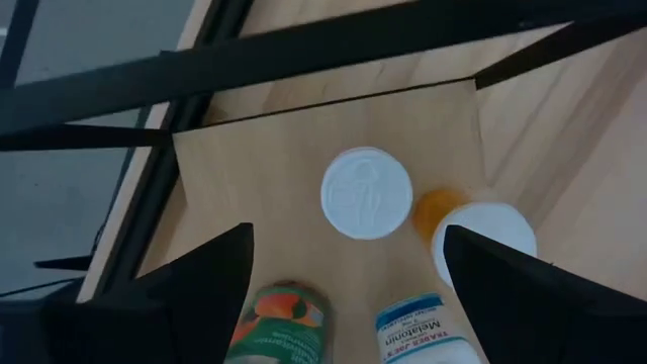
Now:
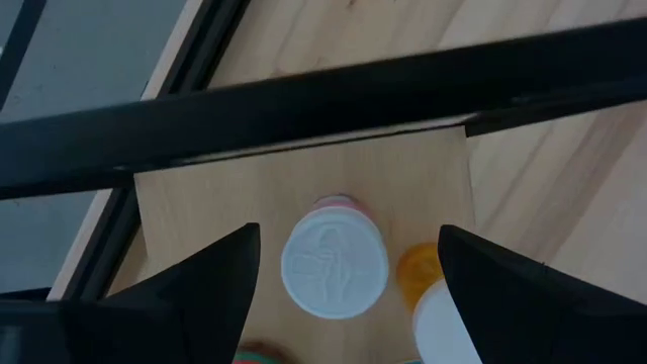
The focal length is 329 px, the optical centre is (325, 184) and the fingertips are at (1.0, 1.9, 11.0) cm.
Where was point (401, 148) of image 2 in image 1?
[417, 102]
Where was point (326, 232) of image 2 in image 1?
[359, 165]
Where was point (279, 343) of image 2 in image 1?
[309, 281]
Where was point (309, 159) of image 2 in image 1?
[333, 116]
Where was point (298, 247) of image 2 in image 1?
[336, 179]
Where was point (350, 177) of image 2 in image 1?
[370, 131]
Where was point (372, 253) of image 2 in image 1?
[399, 182]
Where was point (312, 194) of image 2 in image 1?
[336, 147]
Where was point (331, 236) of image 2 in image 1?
[363, 169]
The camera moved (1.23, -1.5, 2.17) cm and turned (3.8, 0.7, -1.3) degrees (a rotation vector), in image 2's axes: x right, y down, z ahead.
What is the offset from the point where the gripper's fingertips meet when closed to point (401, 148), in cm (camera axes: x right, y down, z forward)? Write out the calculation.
In image 1: (417, 102)
Lens distortion: small
With the camera's turn undone = (417, 102) rotated by (-3.8, -0.7, 1.3) degrees = (413, 127)
Parallax in y = 127 − 148 = -21 px
Pixels from centre = 127 − 184 = -57 px
Depth = (focal length × move down − pixels from centre × move ahead) ÷ parallax = (329 × (-1.5) − (-57) × 2.17) ÷ (-21) = (-493.5 − (-123.69)) ÷ (-21) = -369.81 ÷ (-21) = 17.6 cm
Right of the camera = (x − centre x) × depth ÷ focal length = (401 − 325) × 17.6 ÷ 329 = 4.1 cm
Down from the camera = (y − centre y) × depth ÷ focal length = (148 − 184) × 17.6 ÷ 329 = -1.9 cm
Offset = (right, down, depth) − fingertips = (4.1, -1.9, 17.6) − (1.0, 1.9, 11.0) = (3.1, -3.8, 6.6) cm
Between the fingers? no
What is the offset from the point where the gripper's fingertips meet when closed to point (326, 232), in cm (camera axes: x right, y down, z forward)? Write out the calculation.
In image 1: (359, 165)
Lens distortion: small
With the camera's turn undone = (359, 165) rotated by (-3.8, -0.7, 1.3) degrees = (355, 188)
Parallax in y = 188 − 232 = -44 px
Pixels from centre = 188 − 184 = 4 px
Depth = (focal length × move down − pixels from centre × move ahead) ÷ parallax = (329 × (-1.5) − 4 × 2.17) ÷ (-44) = (-493.5 − 8.68) ÷ (-44) = -502.18 ÷ (-44) = 11.4 cm
Right of the camera = (x − centre x) × depth ÷ focal length = (326 − 325) × 11.4 ÷ 329 = 0.0 cm
Down from the camera = (y − centre y) × depth ÷ focal length = (232 − 184) × 11.4 ÷ 329 = 1.7 cm
Offset = (right, down, depth) − fingertips = (0.0, 1.7, 11.4) − (1.0, 1.9, 11.0) = (-1.0, -0.2, 0.4) cm
Between the fingers? maybe
